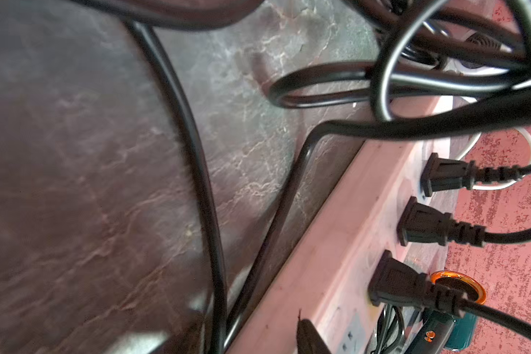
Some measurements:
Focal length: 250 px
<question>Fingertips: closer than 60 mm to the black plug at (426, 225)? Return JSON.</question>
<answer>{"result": false}</answer>
